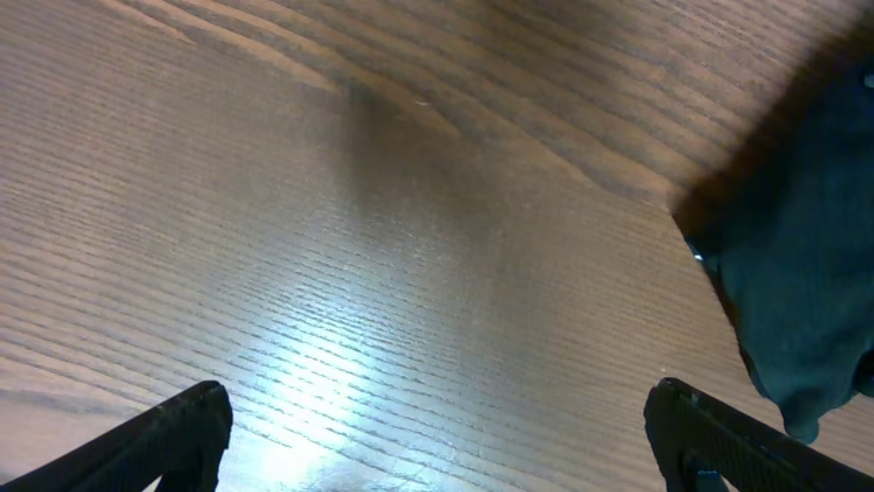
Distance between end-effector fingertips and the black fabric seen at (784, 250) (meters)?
~0.216 metres
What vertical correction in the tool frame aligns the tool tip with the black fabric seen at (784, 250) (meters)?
down by 0.027 metres
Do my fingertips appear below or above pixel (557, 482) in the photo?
above
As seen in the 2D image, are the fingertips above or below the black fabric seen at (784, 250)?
below
